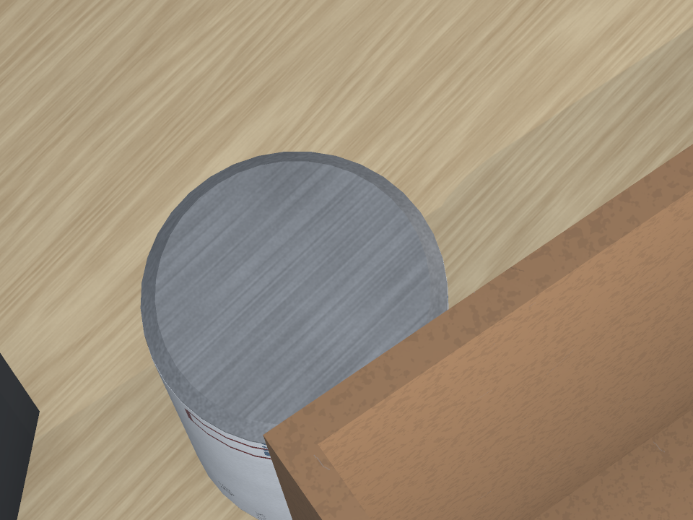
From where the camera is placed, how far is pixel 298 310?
59.6 centimetres

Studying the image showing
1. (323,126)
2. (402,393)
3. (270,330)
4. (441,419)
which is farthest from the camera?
(323,126)

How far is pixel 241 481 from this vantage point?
64.4 centimetres

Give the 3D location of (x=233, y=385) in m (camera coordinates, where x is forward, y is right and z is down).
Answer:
(0.591, -0.027, 0.030)

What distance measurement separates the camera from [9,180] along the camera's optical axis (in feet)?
2.387

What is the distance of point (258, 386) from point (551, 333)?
0.101 metres

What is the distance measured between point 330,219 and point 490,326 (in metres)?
0.130

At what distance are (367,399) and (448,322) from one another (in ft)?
0.071

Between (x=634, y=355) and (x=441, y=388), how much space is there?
101 millimetres

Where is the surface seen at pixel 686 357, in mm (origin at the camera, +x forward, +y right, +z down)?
(624, 85, 24)

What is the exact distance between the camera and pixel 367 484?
1.727 ft

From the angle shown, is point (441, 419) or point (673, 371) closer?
point (441, 419)

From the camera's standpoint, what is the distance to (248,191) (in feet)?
1.987

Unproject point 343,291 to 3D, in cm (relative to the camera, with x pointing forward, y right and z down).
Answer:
(59.7, -0.1, 0.7)

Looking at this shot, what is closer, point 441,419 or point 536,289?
point 536,289

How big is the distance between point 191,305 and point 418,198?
0.138m

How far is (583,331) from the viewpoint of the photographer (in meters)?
0.529

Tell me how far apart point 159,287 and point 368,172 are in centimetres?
5.8

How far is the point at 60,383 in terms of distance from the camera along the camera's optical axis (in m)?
0.708

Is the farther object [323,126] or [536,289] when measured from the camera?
[323,126]

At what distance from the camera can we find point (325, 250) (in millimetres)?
600

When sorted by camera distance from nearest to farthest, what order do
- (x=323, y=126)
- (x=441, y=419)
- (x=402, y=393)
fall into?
(x=402, y=393)
(x=441, y=419)
(x=323, y=126)

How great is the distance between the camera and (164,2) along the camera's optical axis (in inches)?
29.23
